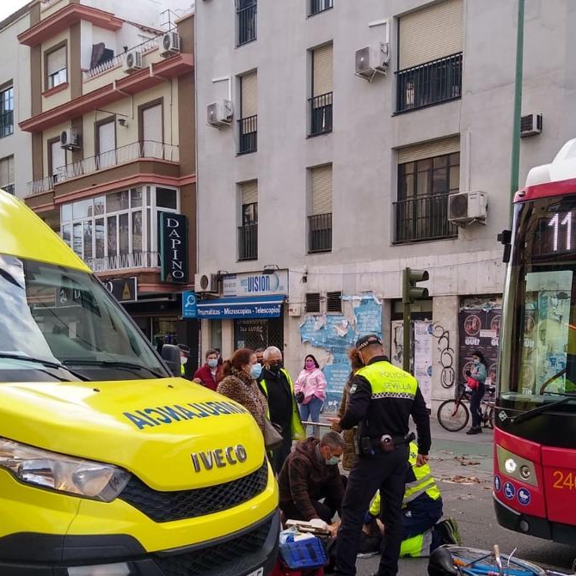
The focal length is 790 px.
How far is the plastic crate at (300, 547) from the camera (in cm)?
563.7
